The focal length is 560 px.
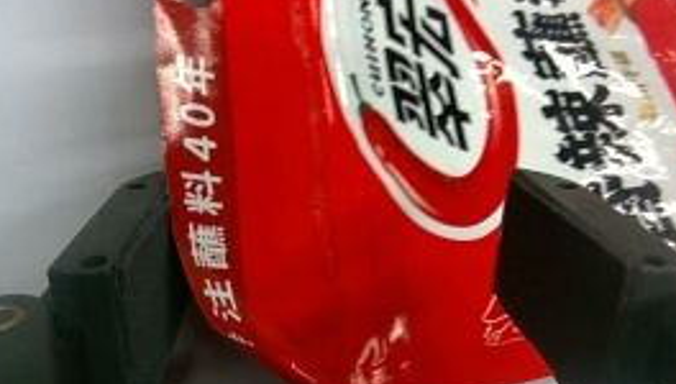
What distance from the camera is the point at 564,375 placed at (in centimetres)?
8.8

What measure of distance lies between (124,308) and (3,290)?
44 mm

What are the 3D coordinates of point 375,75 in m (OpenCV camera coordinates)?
(0.008, -0.027, 0.135)

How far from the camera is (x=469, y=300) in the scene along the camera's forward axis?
12.6cm

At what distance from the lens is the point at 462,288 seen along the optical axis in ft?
0.416

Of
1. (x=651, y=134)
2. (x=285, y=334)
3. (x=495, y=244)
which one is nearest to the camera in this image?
(x=285, y=334)

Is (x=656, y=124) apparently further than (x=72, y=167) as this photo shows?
Yes

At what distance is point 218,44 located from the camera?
0.340 feet

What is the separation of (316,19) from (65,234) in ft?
0.231

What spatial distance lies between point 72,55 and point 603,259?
0.364 feet

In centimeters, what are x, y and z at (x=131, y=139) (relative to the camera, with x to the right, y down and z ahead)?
(-4.4, -1.1, 11.8)

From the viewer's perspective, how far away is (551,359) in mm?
91

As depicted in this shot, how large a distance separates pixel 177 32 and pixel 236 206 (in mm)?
32

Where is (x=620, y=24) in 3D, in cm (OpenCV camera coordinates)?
(9.0, -5.3, 18.6)

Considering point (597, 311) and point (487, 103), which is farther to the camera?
point (487, 103)

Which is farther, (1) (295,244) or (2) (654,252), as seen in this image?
(1) (295,244)

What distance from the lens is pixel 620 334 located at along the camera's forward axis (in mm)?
75

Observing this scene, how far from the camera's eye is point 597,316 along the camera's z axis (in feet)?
0.260

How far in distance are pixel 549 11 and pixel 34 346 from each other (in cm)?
17.2

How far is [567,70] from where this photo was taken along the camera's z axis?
0.561ft

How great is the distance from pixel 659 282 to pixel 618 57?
0.415 feet

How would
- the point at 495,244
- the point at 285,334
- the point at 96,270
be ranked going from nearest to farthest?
the point at 96,270 → the point at 285,334 → the point at 495,244

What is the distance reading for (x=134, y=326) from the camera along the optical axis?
7.1cm
